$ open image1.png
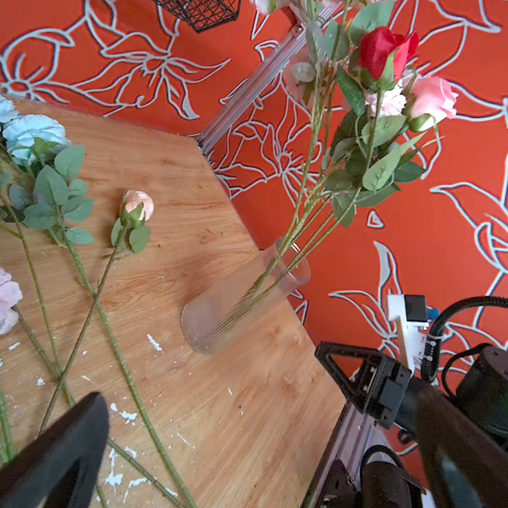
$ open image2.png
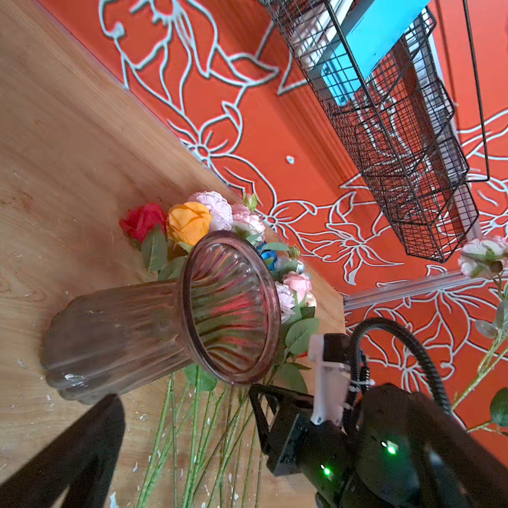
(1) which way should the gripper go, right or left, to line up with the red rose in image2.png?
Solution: Left.
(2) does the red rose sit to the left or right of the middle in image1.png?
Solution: Right.
